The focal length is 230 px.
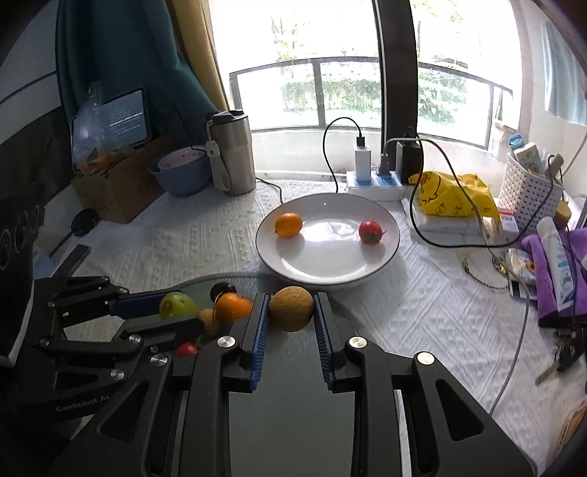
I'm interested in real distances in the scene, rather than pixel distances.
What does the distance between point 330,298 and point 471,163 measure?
196.3 cm

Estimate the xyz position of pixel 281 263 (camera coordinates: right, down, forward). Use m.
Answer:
(-0.011, 0.028, 0.267)

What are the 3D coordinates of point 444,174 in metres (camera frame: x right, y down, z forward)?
(0.240, -0.102, 0.281)

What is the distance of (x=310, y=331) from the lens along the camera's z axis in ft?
0.65

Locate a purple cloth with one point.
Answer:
(539, 264)

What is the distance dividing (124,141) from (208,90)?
267 millimetres

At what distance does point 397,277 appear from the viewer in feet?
0.77

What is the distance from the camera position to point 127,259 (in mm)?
317

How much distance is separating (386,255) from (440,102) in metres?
1.75

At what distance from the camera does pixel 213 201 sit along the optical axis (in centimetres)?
43.0

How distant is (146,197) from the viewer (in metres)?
0.45

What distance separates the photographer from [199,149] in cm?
47.4

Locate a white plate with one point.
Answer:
[382,257]

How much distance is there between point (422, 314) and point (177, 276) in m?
0.30

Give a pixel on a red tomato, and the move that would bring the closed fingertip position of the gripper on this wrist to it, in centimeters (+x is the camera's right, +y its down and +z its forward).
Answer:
(370, 232), offset (9.4, -4.5, 12.8)

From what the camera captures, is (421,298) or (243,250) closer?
(421,298)

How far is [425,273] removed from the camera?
22.9 cm

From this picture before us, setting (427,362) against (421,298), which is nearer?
(427,362)

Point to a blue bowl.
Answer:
(182,173)

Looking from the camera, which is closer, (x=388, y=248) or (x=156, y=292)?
(x=156, y=292)

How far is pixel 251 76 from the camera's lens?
153.2cm

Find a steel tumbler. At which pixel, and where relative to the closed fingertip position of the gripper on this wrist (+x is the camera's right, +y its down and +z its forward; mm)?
(233, 154), offset (-104, -190, 249)

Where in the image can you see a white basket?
(529, 190)
